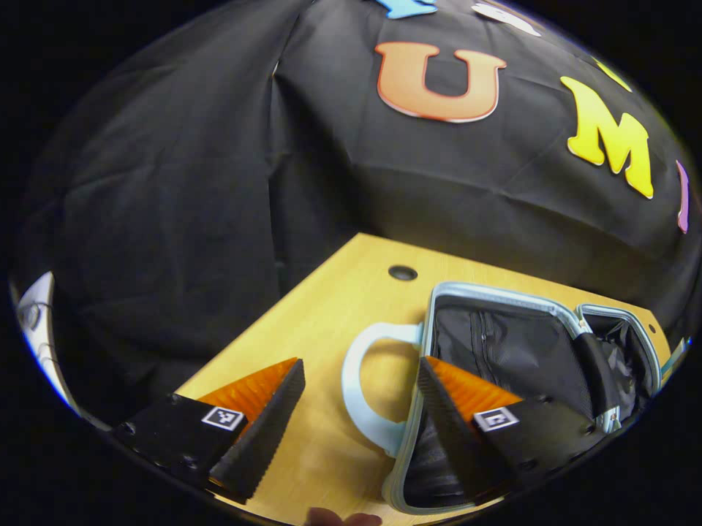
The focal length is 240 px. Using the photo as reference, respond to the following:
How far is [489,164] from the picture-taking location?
35.5 centimetres

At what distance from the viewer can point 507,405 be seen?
0.062 metres

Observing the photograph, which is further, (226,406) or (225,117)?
(225,117)

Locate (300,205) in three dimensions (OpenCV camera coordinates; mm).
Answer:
(-121, -155, 529)

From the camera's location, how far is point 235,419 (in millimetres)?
61

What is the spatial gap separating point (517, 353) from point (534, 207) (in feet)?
1.145

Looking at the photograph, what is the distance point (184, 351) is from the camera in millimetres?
464

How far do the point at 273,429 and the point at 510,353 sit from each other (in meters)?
0.225

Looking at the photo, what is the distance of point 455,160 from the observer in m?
0.380

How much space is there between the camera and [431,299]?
21.7 cm

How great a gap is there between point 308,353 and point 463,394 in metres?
0.154

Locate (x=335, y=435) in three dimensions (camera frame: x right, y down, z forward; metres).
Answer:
(-0.015, 0.145, 0.128)

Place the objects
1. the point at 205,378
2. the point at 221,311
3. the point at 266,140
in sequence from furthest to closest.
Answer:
the point at 221,311
the point at 266,140
the point at 205,378

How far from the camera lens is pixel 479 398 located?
0.258ft

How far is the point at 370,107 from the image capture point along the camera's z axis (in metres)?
0.391

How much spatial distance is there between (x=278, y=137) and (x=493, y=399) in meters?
0.580

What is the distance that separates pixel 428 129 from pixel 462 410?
1.618ft

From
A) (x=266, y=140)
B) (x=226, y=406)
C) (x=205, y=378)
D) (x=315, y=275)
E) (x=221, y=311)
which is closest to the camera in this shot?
(x=226, y=406)

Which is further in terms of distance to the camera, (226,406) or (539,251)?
(539,251)

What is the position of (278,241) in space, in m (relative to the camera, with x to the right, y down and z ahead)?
(-0.179, -0.061, 0.555)

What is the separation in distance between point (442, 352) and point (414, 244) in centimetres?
34.4

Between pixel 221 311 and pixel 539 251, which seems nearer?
pixel 539 251

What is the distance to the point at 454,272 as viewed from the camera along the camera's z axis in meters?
0.392
